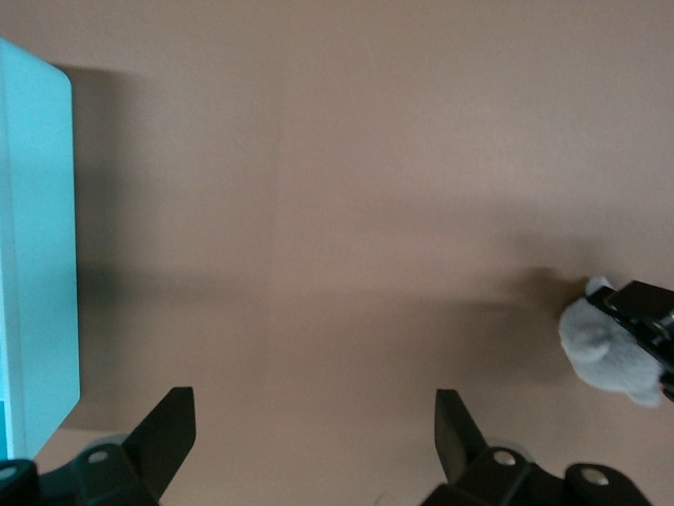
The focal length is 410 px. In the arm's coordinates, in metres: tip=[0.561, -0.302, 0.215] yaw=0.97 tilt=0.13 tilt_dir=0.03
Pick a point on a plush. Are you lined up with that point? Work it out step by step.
Plush: at (611, 353)
Spot straight below the gripper: (311, 280)
Error right in the picture ~ 0.247 m
Error up in the picture ~ -0.056 m
Picture right, in the arm's axes = (cos(yaw), sin(yaw)) = (cos(0.97), sin(0.97)) = (0.565, 0.825)
Picture up, in the arm's axes = (-sin(yaw), cos(yaw)) = (-0.825, 0.565)
Move = error right * picture right + error up * picture up = 0.247 * (0.565, 0.825) + (-0.056) * (-0.825, 0.565) = (0.186, 0.172) m
Goal = tip + move = (0.561, -0.302) + (0.186, 0.172) = (0.747, -0.130) m
Length of the move = sqrt(0.186**2 + 0.172**2) = 0.253 m
Lined up (within 0.02 m)? 0.253 >= 0.02, so no
